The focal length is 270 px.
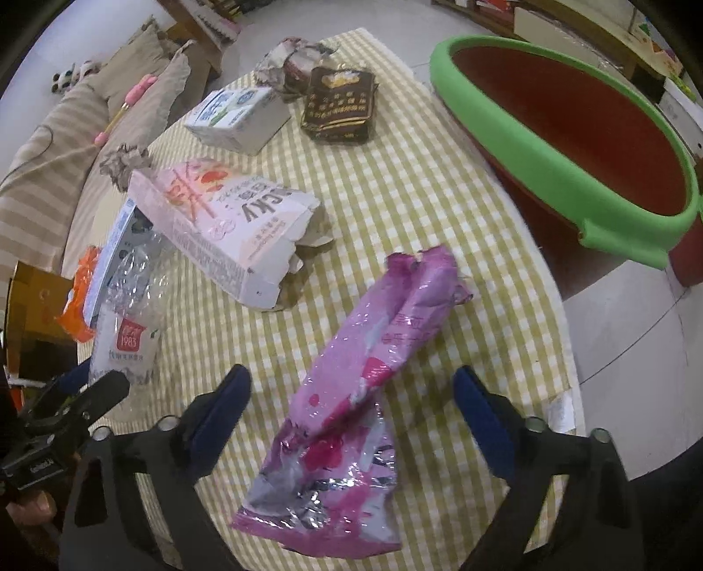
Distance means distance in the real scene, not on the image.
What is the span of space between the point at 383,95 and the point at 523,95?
0.18 metres

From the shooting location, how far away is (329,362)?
0.338ft

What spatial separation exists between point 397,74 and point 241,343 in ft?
0.83

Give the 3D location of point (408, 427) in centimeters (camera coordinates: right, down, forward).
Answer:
(2.8, 6.5, 12.1)

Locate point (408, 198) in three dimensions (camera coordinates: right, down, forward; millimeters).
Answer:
(33, -57, 148)

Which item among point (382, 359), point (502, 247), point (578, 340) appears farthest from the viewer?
point (578, 340)

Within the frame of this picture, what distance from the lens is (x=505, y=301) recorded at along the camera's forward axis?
0.398 ft

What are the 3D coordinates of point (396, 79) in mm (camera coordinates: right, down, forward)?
(38, -188, 176)

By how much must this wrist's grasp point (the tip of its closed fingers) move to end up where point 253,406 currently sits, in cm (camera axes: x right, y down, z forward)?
(-6.0, 3.0, 1.6)

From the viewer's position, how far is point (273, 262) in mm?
123

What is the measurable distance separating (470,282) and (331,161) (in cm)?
12.1

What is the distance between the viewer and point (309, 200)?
13.6cm

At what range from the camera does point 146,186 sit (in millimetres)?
138

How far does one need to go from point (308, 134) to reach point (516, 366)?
0.20 m

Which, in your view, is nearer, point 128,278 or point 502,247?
point 502,247

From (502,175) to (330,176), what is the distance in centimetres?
10.9

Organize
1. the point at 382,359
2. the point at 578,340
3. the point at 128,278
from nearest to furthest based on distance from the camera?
the point at 382,359, the point at 128,278, the point at 578,340

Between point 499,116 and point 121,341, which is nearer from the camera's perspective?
point 499,116

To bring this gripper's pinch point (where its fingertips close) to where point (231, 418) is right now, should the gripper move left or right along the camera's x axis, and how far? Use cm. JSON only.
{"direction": "left", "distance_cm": 4.8}

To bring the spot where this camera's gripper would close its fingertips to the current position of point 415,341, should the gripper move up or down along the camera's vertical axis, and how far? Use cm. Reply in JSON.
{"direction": "up", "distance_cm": 2.1}

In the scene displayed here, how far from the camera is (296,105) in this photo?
0.20 meters

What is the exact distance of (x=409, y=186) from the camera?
0.492 feet

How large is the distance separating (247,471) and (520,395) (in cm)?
16.6

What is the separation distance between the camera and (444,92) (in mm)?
123

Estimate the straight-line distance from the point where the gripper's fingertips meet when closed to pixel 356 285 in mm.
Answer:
45

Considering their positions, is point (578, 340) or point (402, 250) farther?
point (578, 340)

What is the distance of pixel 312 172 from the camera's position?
172 millimetres
